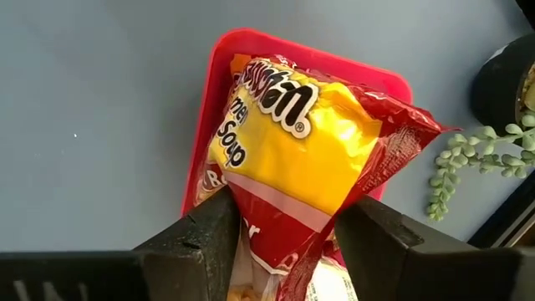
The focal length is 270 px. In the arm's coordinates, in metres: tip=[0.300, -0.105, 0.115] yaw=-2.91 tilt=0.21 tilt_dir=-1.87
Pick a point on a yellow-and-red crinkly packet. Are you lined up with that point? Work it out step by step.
Yellow-and-red crinkly packet: pixel (292, 143)
Where the gripper would land: (291, 196)
Error right in the picture ≈ -0.006 m
Error up in the picture ≈ 0.026 m
Picture right, in the arm's axes = (cos(yaw), sin(yaw)) = (cos(-2.91), sin(-2.91)) = (-0.973, -0.230)
Picture up, in the arm's axes = (-sin(yaw), cos(yaw)) = (0.230, -0.973)
Move = error right × picture right + error up × picture up = -0.006 × (-0.973, -0.230) + 0.026 × (0.230, -0.973) = (0.012, -0.024) m
New position = tip + move = (0.300, -0.105) + (0.012, -0.024) = (0.312, -0.129) m
Length of the move = √(0.012² + (-0.024)²) = 0.027 m
Lined up (within 0.02 m)? 0.027 ≥ 0.02, so no
